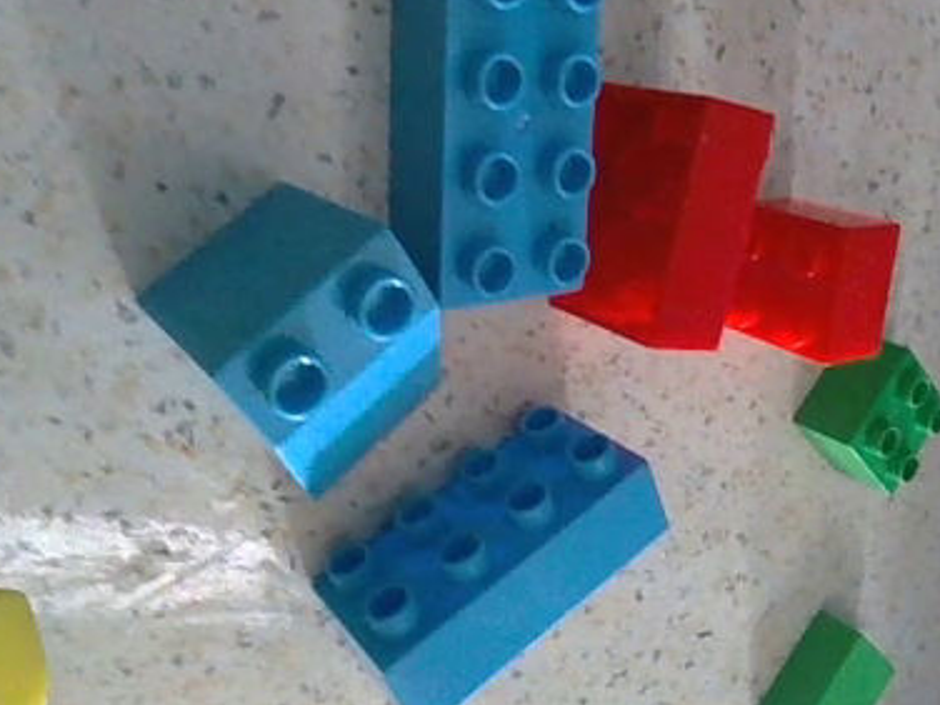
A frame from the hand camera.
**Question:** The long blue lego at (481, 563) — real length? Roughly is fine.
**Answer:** Roughly 6 cm at its longest.

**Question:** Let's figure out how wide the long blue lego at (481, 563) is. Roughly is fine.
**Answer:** Maybe 3 cm.

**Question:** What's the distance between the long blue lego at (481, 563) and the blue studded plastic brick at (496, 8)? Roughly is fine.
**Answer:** The distance is about 10 cm.

